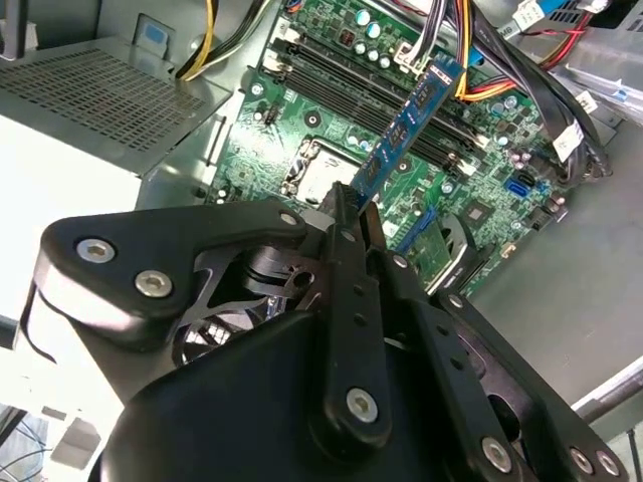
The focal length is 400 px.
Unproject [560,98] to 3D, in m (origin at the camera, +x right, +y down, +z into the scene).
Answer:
(0.126, -0.073, 0.207)

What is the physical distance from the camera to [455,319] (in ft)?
0.38

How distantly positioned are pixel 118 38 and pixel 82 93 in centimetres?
10.6

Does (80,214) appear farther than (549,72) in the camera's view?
No

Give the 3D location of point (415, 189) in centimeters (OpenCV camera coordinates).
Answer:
(7.3, -3.7, 30.7)

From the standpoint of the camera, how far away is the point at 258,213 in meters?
0.11

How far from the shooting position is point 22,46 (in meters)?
0.14

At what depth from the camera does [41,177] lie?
161 millimetres

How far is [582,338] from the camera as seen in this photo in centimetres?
24.2

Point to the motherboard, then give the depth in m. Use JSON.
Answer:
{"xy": [333, 121], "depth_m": 0.284}

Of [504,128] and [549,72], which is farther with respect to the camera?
[504,128]

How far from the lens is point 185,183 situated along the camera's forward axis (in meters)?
0.26

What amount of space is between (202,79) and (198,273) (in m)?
0.23

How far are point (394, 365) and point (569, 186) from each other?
0.723 ft

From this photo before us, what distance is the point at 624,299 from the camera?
0.747 feet

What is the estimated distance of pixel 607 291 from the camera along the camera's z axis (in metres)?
0.24

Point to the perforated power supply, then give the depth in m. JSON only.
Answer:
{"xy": [90, 90], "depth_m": 0.196}

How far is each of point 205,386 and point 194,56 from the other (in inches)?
9.39
